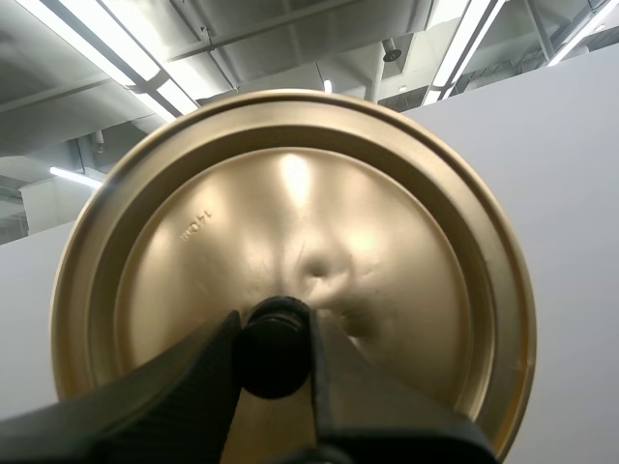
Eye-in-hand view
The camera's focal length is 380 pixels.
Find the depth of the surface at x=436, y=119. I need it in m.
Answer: Maybe 0.378 m.
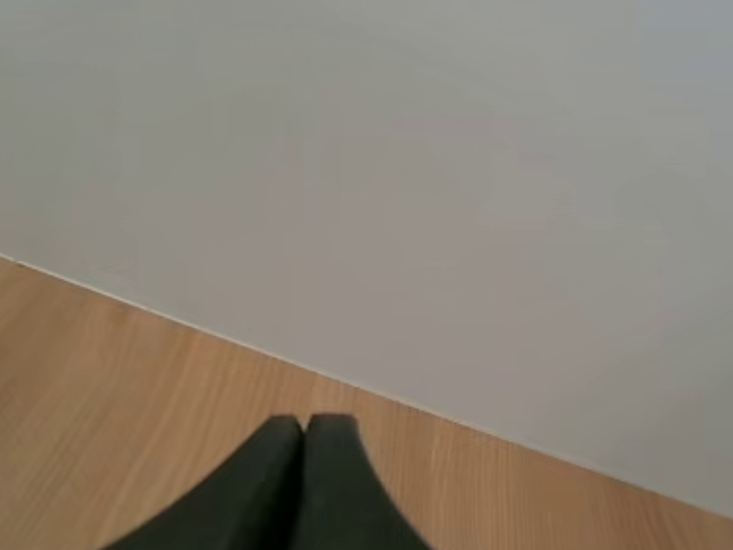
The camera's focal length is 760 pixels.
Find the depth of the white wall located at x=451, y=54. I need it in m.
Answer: Maybe 0.396 m.
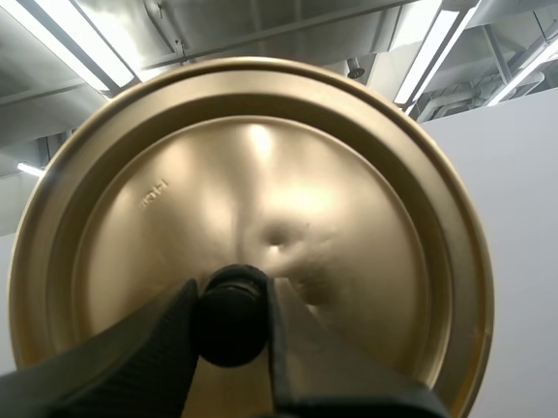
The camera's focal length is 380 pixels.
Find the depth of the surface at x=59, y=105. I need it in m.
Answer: Maybe 2.345 m.
